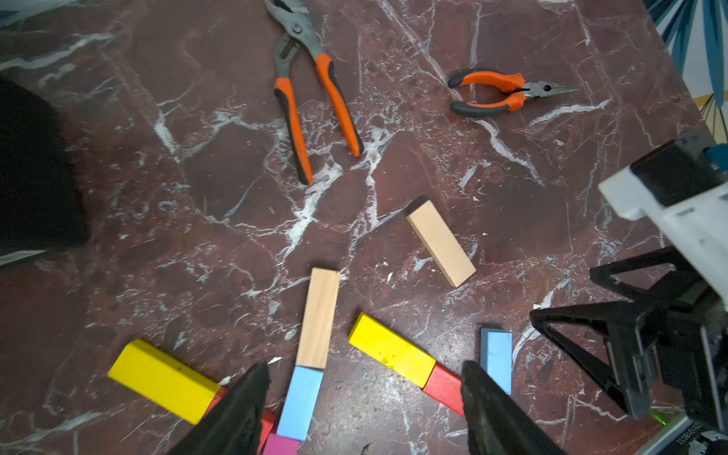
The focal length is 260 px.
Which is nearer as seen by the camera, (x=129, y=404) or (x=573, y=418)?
(x=129, y=404)

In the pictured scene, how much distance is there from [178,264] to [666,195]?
1.270ft

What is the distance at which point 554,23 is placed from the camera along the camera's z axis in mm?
343

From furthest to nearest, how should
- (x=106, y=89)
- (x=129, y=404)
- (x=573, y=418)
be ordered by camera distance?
(x=573, y=418) → (x=106, y=89) → (x=129, y=404)

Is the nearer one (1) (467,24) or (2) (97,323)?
(2) (97,323)

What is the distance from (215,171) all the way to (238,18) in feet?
0.547

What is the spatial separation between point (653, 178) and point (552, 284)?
18.6 cm

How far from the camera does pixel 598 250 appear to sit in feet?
1.059

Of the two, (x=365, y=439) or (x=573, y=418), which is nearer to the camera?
(x=365, y=439)

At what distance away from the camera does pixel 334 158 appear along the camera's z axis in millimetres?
289

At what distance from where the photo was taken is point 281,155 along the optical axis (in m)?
0.281

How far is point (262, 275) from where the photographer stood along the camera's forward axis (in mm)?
268

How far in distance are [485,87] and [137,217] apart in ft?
1.359

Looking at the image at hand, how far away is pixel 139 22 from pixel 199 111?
0.111m

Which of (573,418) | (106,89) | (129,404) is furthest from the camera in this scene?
(573,418)

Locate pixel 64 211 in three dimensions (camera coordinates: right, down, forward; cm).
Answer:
(-27.1, -1.4, 23.1)

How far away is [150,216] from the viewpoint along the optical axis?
0.259 meters

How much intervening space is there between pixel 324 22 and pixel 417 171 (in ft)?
0.650

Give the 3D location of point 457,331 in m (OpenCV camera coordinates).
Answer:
(0.105, 0.109, 0.290)

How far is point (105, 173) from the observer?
257 mm

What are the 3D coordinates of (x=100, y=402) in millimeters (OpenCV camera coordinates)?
(-247, 154, 240)

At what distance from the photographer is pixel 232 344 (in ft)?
0.849

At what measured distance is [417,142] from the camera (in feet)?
0.995
